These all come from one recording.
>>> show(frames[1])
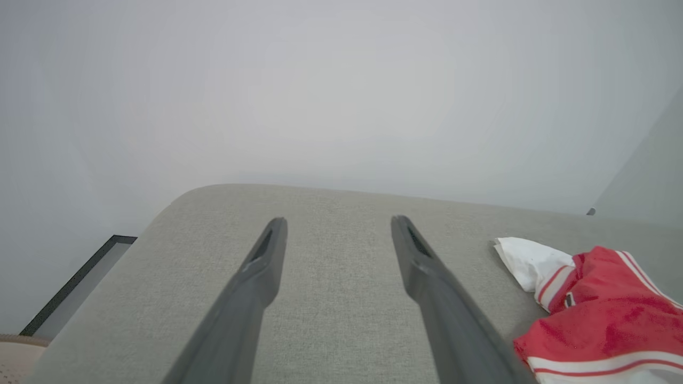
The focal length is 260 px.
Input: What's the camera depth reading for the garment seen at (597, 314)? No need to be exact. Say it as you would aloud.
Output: Twenty-three centimetres
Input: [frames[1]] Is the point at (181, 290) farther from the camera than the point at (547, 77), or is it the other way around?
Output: The point at (547, 77)
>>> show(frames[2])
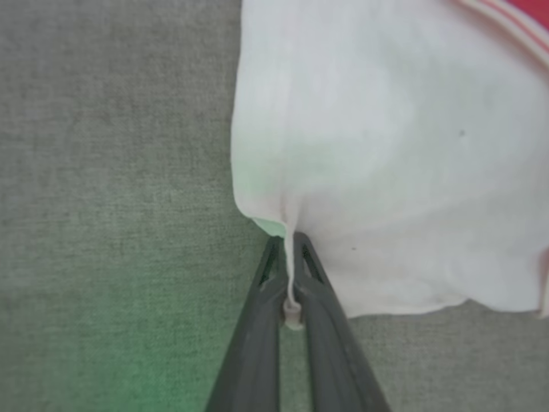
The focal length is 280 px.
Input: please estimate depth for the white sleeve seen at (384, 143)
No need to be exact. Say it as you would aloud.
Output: Nine centimetres
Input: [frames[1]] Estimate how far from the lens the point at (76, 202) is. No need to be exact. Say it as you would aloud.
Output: Sixty-two centimetres
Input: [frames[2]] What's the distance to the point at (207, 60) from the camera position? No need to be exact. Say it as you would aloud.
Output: Nine centimetres
